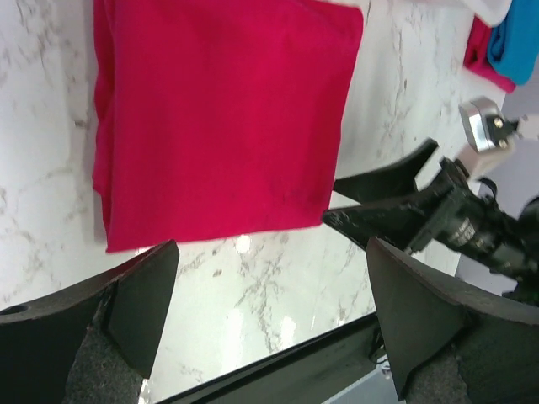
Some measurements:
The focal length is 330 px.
how far do the fingers have to go forward to get to the red cloth at (221, 94)
(Unit: cm) Reply in plain English. 16.2 cm or so.
Can you confirm the jaws are lined up with the red cloth at (221, 94) to within 3 cm? Reply YES or NO. NO.
